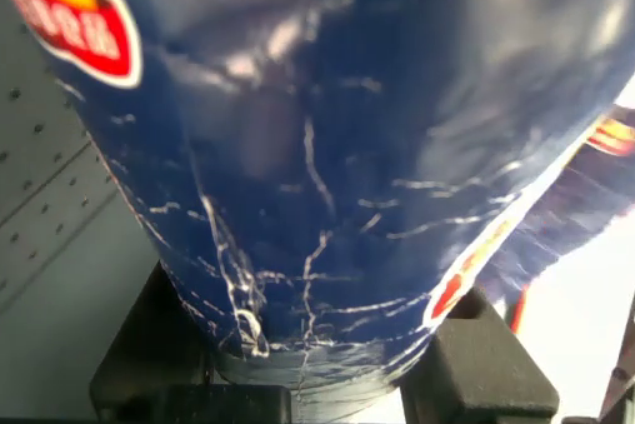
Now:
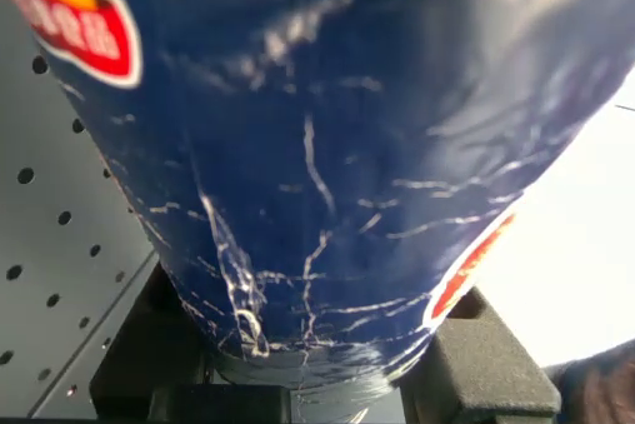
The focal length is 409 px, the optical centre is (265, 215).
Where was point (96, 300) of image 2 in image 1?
[34, 176]
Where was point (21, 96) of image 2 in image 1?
out of view
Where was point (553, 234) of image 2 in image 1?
hidden
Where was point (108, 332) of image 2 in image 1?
[43, 206]
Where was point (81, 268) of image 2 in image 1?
[23, 146]
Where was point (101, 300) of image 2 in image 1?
[39, 178]
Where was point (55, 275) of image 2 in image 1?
[2, 145]
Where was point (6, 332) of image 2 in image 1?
out of view
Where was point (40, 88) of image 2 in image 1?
out of view
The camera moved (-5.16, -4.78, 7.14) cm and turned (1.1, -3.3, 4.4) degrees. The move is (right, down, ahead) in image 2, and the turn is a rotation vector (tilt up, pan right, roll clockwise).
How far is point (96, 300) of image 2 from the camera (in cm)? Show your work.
In image 1: (34, 176)
Lens distortion: small
Without the rotation = (34, 176) rotated by (-1.1, 3.3, -4.4) degrees = (62, 201)
Shift in y = 201 - 300 = -99 px
Pixels from centre = 201 - 215 = -14 px
Depth = (focal length * move down - pixels from centre * move ahead) / shift = (409 * (-4.78) - (-14) * 7.14) / (-99) = (-1955.02 - (-99.96)) / (-99) = -1855.06 / (-99) = 18.7 cm
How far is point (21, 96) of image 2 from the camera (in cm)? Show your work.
In image 1: out of view, so can't triangulate
Depth by eye: about 12.7 cm
